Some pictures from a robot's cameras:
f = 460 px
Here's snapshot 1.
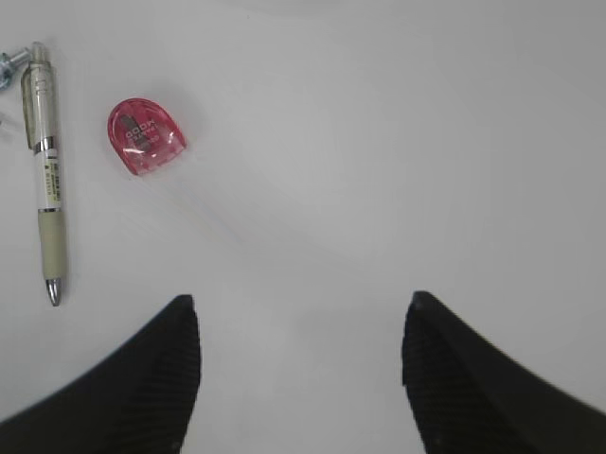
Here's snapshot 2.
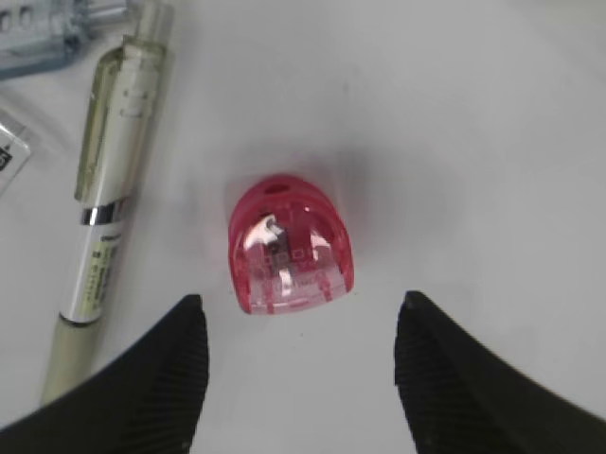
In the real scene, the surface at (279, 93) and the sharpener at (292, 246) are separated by 4.4 cm, point to point.
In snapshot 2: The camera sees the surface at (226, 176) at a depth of 14.1 cm.
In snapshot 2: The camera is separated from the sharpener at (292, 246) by 13.5 cm.
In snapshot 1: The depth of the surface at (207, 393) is 29.3 cm.
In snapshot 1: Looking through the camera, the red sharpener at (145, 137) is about 27.1 cm away.
